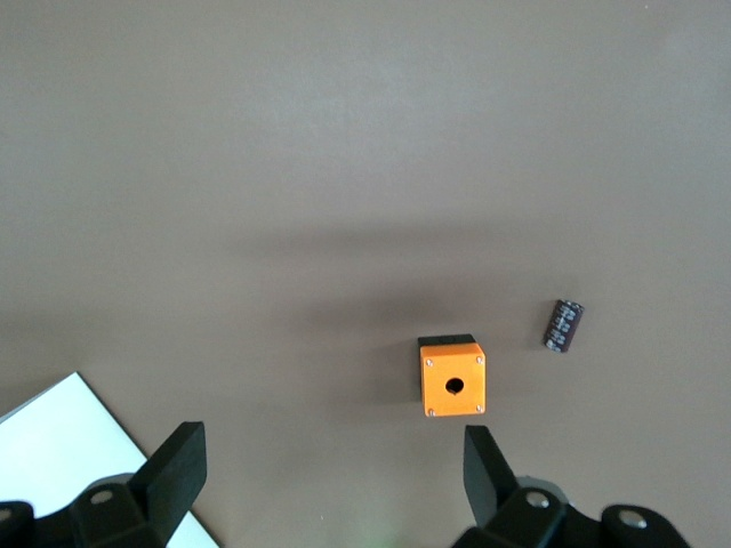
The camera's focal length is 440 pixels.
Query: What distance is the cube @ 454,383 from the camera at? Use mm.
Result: 536 mm
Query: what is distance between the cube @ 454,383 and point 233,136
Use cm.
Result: 39 cm
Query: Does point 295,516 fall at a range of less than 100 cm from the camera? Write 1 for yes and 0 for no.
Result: 1
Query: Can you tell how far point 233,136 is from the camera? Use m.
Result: 0.51 m
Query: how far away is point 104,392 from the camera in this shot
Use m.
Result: 0.59 m
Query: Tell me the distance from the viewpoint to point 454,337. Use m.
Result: 0.56 m
